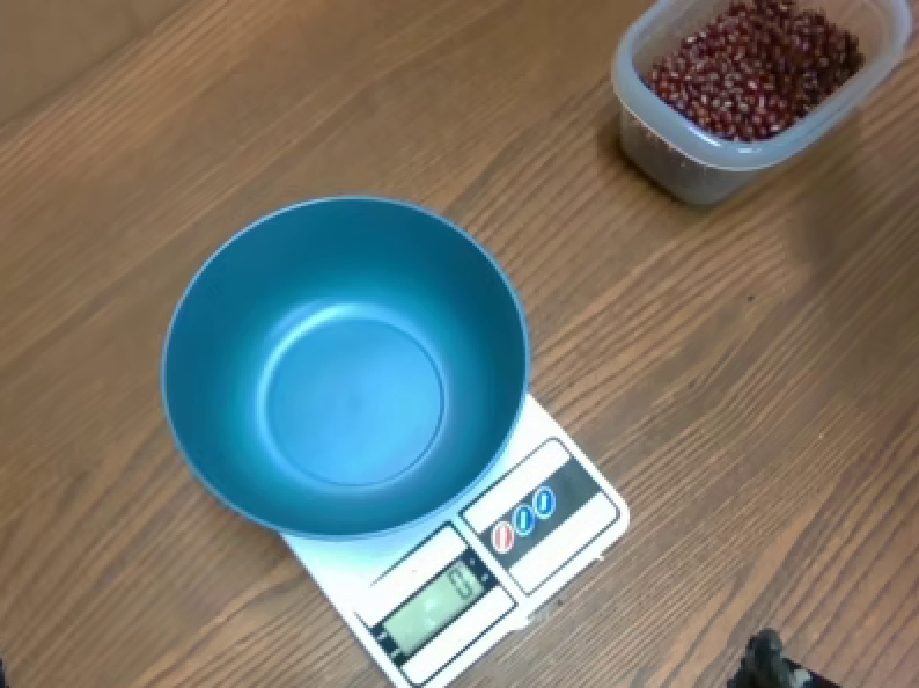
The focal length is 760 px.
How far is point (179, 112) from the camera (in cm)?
52.0
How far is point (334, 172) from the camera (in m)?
0.495
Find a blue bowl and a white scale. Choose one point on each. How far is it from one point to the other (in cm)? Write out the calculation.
Blue bowl: at (346, 346), depth ≈ 41.5 cm
White scale: at (438, 587), depth ≈ 38.6 cm
Difference in the image plane ≈ 13.5 cm
Depth difference = 41.5 - 38.6 = 2.9 cm
Distance = sqrt(difference in the image plane^2 + depth difference^2) = sqrt(13.5^2 + 2.9^2) = 13.8 cm
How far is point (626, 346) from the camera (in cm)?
44.1
